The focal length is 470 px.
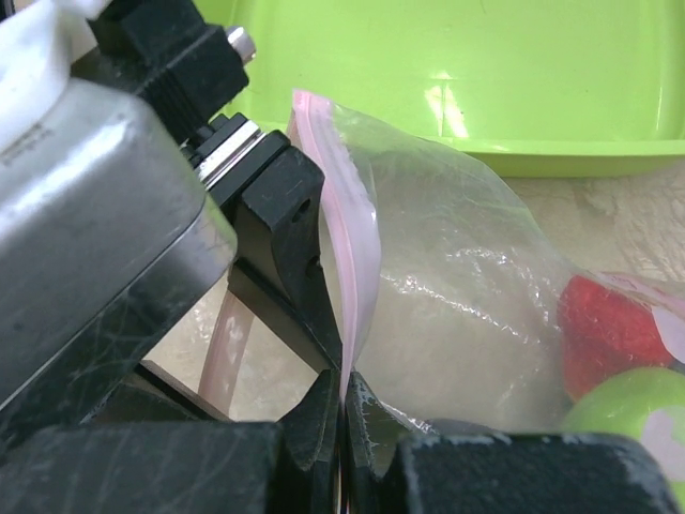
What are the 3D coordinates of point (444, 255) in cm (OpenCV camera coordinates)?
(5.4, -0.1, 24.6)

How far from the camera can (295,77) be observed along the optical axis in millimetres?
351

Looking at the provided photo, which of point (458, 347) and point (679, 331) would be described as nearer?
point (679, 331)

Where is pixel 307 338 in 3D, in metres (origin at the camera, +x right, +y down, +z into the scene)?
(-0.012, 0.029, 0.167)

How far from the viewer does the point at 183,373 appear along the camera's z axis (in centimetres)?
30.3

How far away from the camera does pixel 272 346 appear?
11.89 inches

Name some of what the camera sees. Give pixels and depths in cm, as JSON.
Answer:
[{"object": "fake food", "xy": [605, 332], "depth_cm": 21.4}]

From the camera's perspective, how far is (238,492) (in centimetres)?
3.1

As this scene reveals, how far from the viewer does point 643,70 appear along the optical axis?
32.3cm

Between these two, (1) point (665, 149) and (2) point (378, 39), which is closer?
(1) point (665, 149)

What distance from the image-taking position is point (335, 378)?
0.131 metres

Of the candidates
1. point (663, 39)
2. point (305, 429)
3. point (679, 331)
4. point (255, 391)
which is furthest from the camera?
point (663, 39)

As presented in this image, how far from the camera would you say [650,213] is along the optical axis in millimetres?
300

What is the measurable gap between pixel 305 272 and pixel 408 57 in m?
0.261

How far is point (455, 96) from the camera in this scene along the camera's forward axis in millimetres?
333

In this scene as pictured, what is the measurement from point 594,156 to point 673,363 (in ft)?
0.347

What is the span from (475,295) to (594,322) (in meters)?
0.060

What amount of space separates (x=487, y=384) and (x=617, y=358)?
73 mm
